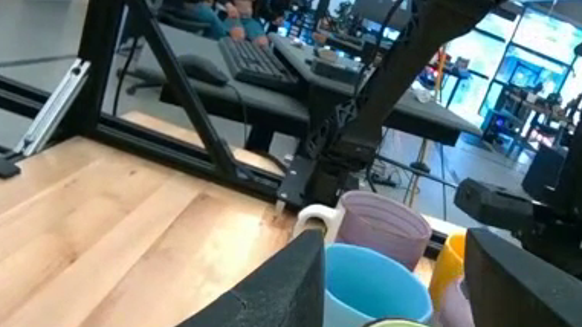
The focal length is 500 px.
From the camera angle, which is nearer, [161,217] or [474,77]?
[161,217]

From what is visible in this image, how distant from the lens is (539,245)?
313mm

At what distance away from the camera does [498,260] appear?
82 millimetres

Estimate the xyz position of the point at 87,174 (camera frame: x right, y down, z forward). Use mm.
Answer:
(-246, 14, 645)

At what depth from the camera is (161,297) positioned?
0.471 m

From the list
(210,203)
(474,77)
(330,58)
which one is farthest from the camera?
(474,77)

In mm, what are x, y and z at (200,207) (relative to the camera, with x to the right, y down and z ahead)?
(-113, 56, 661)

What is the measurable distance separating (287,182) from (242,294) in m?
0.677

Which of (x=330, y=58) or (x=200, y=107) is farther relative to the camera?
(x=330, y=58)

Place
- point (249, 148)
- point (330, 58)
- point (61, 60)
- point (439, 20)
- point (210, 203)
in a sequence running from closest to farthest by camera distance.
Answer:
point (439, 20) → point (210, 203) → point (249, 148) → point (330, 58) → point (61, 60)

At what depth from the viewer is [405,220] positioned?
0.444 meters

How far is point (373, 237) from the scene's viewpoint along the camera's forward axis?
0.407 m

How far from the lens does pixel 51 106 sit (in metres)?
0.670

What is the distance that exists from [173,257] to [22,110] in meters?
0.364

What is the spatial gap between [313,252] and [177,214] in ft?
1.798

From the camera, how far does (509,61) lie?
15.256 ft

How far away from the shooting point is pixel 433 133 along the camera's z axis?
3.691ft

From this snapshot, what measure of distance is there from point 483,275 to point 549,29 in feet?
17.357

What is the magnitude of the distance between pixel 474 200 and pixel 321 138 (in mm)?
423

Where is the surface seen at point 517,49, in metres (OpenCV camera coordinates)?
(2.228, -1.122, 4.626)

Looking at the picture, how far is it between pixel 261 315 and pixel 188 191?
632 millimetres

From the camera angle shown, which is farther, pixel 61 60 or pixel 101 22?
pixel 61 60

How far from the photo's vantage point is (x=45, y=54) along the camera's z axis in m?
3.590
